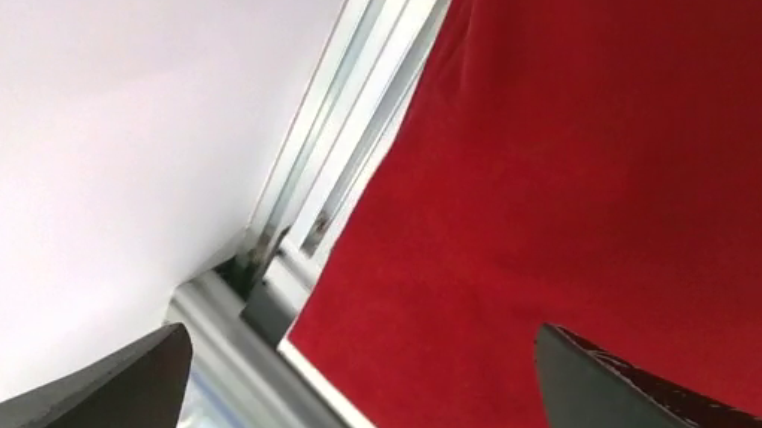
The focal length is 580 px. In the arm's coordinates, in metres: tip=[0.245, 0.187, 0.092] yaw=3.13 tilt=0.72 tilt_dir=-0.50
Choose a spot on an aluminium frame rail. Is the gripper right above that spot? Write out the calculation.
Aluminium frame rail: pixel (364, 97)
Where the gripper would land: (511, 215)
Error right in the image ≈ -0.081 m
Error up in the image ≈ 0.024 m
Image right, in the arm's axes = (cos(yaw), sin(yaw)) = (cos(3.13), sin(3.13)) = (-1.000, 0.012)
Image up, in the arm's axes = (-sin(yaw), cos(yaw)) = (-0.012, -1.000)
Move = error right × image right + error up × image up = -0.081 × (-1.000, 0.012) + 0.024 × (-0.012, -1.000) = (0.081, -0.025) m
Goal = tip + move = (0.245, 0.187) + (0.081, -0.025) = (0.326, 0.162) m
Length of the move = √(0.081² + (-0.025)²) = 0.085 m
Lined up (within 0.02 m)? 0.085 ≥ 0.02, so no
